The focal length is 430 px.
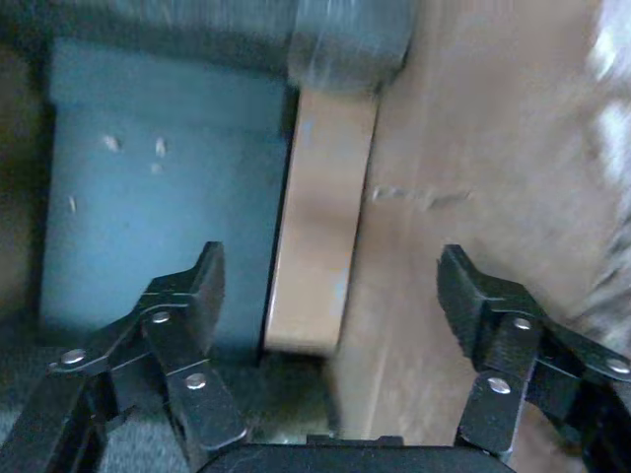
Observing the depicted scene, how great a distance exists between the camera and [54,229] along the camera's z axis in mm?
289

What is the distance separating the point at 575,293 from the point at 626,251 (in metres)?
0.017

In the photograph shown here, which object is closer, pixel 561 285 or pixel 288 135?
pixel 561 285

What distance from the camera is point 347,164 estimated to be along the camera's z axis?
283mm

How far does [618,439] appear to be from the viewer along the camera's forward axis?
0.084 m

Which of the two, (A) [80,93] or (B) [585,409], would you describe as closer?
(B) [585,409]

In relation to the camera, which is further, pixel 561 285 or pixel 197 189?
pixel 197 189

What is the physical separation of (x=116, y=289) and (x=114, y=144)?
0.329 feet

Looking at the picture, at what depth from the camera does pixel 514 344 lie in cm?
10.0

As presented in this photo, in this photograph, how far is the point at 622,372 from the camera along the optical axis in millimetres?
91

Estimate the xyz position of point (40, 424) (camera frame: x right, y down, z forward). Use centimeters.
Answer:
(-4.9, 3.4, 7.5)

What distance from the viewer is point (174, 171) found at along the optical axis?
0.289 metres

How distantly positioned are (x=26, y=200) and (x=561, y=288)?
1.061 ft

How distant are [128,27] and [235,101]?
2.93 inches

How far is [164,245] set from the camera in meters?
0.298

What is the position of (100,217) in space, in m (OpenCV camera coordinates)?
(-0.147, -0.013, 0.290)

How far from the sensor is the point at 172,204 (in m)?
0.293

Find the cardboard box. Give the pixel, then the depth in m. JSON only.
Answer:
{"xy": [317, 227], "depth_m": 0.288}
